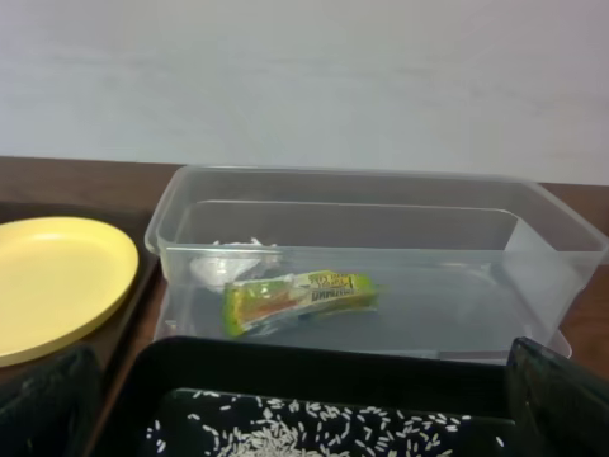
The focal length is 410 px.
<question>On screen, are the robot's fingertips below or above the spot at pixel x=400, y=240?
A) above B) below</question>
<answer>B) below</answer>
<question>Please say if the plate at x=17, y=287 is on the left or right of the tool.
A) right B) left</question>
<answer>B) left</answer>
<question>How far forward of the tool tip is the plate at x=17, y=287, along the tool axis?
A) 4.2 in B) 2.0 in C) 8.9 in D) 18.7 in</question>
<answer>C) 8.9 in</answer>
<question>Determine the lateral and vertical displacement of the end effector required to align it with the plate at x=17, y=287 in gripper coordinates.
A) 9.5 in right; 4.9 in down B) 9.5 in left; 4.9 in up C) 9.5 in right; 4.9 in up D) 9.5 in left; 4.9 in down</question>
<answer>D) 9.5 in left; 4.9 in down</answer>
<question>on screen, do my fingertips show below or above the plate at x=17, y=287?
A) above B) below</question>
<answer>B) below</answer>
